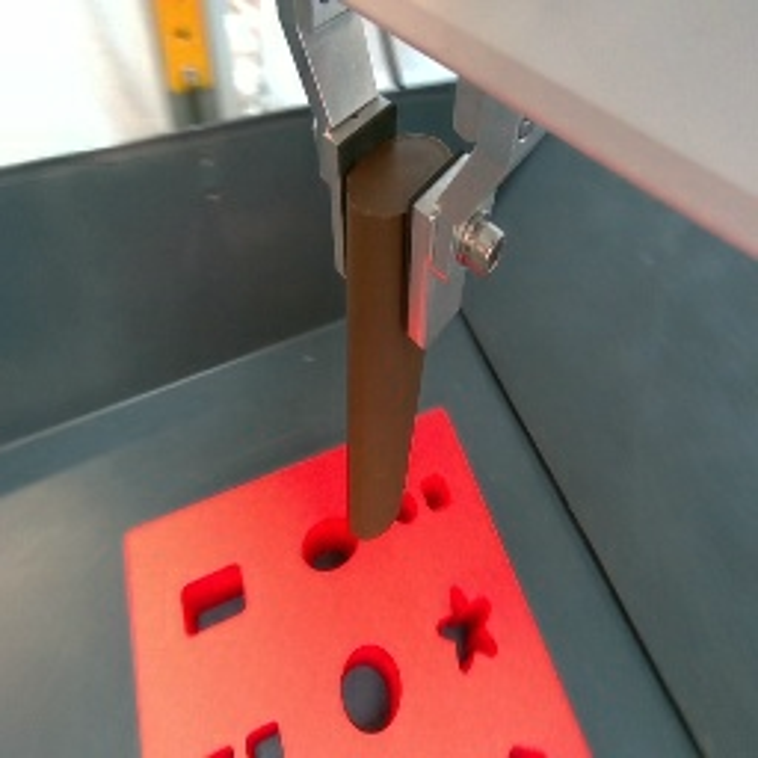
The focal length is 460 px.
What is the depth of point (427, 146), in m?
0.135
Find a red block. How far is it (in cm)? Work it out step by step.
Location: (208, 685)
Endpoints: (141, 723), (517, 580)
Span in pixels = sqrt((517 - 141)^2 + (723 - 580)^2) = 402 px
Real span: about 22.9 cm
Depth = focal length * real span / span in pixels = 460 * 22.9 / 402 = 26.2 cm
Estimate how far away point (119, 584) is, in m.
0.319
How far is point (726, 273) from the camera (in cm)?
32.9
